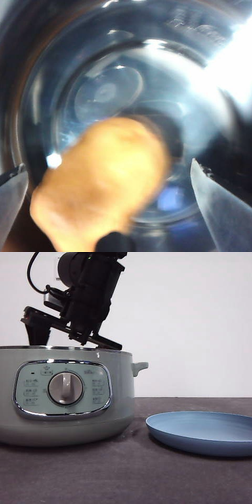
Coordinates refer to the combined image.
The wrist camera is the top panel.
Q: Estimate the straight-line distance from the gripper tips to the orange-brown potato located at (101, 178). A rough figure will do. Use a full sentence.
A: Measured at the fingertips, my distance to the orange-brown potato located at (101, 178) is 15 millimeters.
